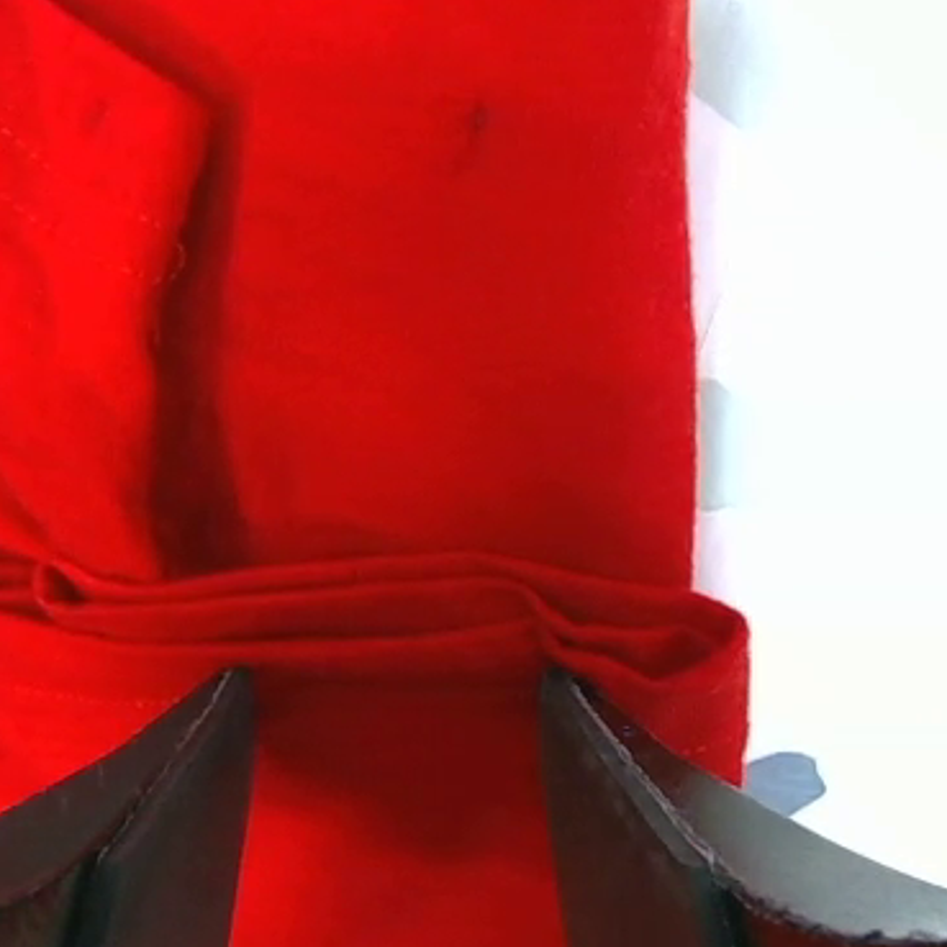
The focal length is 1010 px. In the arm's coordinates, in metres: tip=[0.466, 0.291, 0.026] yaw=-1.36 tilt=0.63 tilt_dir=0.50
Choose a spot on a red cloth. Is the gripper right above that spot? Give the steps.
Red cloth: pixel (134, 334)
Where the gripper would land: (393, 696)
Gap right in the picture ≈ -0.034 m
Gap up in the picture ≈ 0.052 m
Picture right, in the arm's axes = (cos(yaw), sin(yaw)) = (cos(-1.36), sin(-1.36)) = (0.209, -0.978)
Picture up, in the arm's axes = (-sin(yaw), cos(yaw)) = (0.978, 0.209)
Move = gap right · picture right + gap up · picture up = -0.034 · (0.209, -0.978) + 0.052 · (0.978, 0.209) = (0.044, 0.044) m
Goal = tip + move = (0.466, 0.291) + (0.044, 0.044) = (0.510, 0.335) m
Distance to move = √(0.044² + 0.044²) = 0.062 m
Lined up (within 0.02 m)? 0.062 ≥ 0.02, so no
